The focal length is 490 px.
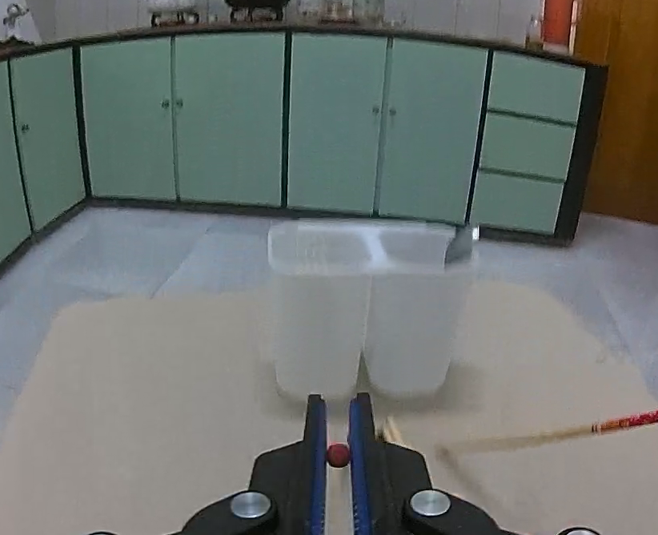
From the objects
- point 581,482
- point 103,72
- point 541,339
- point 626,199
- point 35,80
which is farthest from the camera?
point 626,199

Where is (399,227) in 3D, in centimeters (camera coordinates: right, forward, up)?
(5.6, 38.5, 3.1)

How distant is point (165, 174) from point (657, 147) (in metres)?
2.410

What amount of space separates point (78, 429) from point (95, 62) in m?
1.900

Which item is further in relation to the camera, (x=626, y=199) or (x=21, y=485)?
(x=626, y=199)

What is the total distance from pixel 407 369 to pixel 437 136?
59.70 inches

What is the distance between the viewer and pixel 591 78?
154.0 centimetres

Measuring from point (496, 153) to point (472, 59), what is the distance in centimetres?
36.6

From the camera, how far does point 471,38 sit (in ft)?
5.153

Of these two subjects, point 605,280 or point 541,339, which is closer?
point 541,339

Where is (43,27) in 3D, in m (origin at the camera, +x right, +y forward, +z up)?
(-1.522, 2.073, 1.288)

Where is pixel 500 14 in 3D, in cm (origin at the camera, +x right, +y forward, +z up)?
(77.9, 194.1, 116.6)

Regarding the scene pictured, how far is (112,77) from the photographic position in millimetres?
1782

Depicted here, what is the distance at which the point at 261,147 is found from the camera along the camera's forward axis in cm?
186.2

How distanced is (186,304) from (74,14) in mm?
2500

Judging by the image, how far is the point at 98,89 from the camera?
1810 mm

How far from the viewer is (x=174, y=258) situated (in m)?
1.664

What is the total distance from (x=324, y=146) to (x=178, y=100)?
61.5cm

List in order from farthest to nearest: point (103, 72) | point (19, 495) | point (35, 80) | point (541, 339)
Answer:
point (103, 72) → point (35, 80) → point (541, 339) → point (19, 495)

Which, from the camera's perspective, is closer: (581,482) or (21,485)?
(21,485)

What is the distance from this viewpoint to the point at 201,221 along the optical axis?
1952mm

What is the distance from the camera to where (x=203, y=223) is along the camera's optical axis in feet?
6.352

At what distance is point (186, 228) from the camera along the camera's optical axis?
187.7 cm
